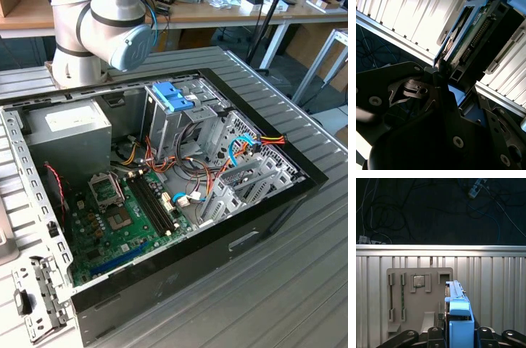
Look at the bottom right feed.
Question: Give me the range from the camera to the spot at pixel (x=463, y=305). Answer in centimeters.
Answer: Close to 12.2 cm.

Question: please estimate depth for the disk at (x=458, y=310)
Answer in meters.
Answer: The depth is 0.116 m.

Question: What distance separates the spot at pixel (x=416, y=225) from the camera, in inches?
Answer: It's 50.3 in away.

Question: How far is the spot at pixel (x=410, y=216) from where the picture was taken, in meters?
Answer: Maybe 1.277 m.

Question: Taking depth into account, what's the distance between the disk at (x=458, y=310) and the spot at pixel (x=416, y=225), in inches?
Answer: Looks like 48.9 in.

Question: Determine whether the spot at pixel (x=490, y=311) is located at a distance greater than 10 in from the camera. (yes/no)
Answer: Yes.

